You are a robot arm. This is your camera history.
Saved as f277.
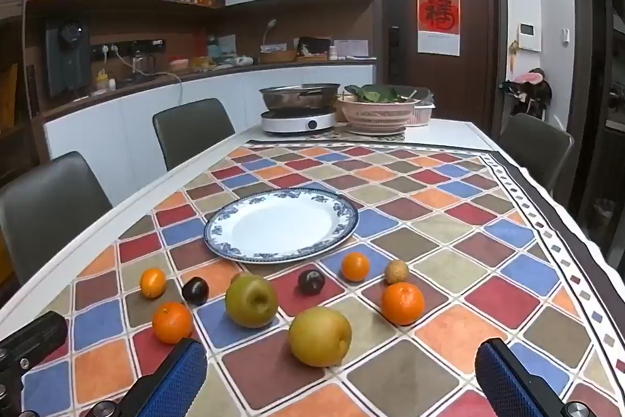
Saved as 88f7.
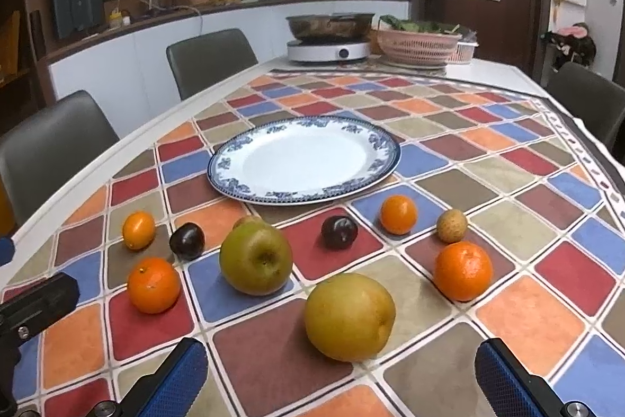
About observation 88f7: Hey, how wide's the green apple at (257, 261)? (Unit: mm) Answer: The real width of the green apple at (257, 261) is roughly 49 millimeters.
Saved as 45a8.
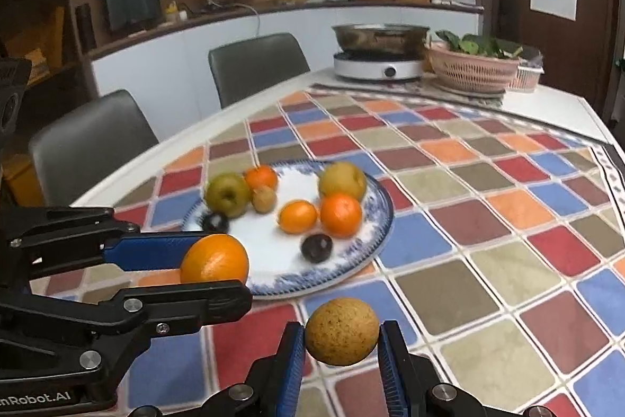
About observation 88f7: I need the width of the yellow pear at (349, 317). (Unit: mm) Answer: For the yellow pear at (349, 317), the width is 47 millimeters.
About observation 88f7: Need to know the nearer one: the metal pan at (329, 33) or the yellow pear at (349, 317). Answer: Measured from the camera, the closer of the metal pan at (329, 33) and the yellow pear at (349, 317) is the yellow pear.
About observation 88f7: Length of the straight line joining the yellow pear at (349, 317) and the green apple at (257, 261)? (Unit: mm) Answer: Between the yellow pear at (349, 317) and the green apple at (257, 261), the distance is 71 millimeters.
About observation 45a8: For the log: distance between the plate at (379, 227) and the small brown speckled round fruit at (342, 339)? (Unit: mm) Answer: The segment joining the plate at (379, 227) and the small brown speckled round fruit at (342, 339) has a length of 191 millimeters.
